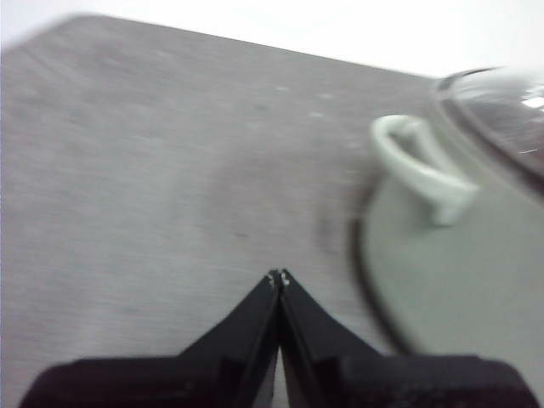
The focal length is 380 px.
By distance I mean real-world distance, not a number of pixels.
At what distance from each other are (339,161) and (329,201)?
3.10 inches

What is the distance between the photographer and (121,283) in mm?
246

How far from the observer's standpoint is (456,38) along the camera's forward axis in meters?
0.723

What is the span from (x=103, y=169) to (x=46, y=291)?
0.428 feet

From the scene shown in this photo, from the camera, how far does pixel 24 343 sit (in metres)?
0.206

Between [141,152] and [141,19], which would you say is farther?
[141,19]

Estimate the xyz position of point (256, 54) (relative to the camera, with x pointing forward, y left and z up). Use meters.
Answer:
(0.649, 0.037, 0.251)

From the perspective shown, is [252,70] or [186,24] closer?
[252,70]

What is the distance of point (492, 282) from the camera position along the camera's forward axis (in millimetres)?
182

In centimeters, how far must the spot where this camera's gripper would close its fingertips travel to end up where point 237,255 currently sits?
15.5

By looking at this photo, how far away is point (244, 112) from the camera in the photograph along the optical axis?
470 millimetres

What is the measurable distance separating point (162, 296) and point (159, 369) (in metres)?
0.200

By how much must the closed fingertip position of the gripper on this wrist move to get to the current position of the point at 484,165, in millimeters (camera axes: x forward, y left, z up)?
(42, -93, 45)

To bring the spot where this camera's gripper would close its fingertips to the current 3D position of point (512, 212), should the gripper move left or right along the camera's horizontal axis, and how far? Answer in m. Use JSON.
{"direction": "right", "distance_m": 0.101}

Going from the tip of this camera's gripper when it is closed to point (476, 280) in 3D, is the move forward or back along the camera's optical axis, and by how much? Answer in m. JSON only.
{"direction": "forward", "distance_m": 0.056}

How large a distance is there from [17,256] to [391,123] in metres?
0.249

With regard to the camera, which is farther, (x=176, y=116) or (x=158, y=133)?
(x=176, y=116)

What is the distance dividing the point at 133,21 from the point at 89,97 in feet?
1.022

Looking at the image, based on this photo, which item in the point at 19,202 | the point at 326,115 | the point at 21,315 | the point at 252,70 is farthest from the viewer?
the point at 252,70

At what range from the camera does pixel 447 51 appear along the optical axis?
73.8 cm

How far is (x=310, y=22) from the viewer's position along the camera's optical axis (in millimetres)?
703

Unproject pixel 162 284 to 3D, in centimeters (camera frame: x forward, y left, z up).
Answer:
(25.2, 7.5, -5.2)

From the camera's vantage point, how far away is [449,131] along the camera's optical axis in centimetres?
19.5

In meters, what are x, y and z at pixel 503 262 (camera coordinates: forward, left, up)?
(0.176, -0.102, -0.026)

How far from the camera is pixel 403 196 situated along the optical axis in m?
0.229

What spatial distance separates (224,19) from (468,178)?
24.95 inches

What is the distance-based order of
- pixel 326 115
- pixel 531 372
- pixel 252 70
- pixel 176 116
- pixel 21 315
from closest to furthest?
pixel 531 372, pixel 21 315, pixel 176 116, pixel 326 115, pixel 252 70
